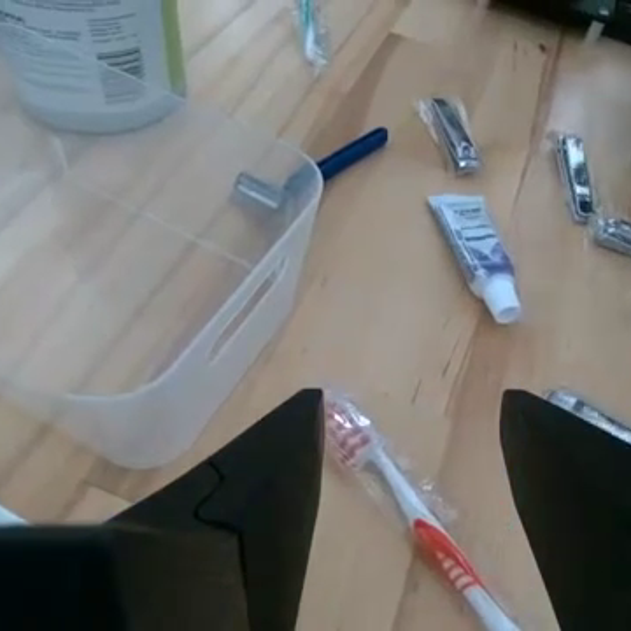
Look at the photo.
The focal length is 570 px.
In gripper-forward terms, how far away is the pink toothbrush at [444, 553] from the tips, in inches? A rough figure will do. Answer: 4in
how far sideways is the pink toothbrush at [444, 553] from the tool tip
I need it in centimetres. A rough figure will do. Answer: 2cm to the right
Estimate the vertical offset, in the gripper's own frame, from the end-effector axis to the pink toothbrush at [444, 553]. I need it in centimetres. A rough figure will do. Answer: 11cm down
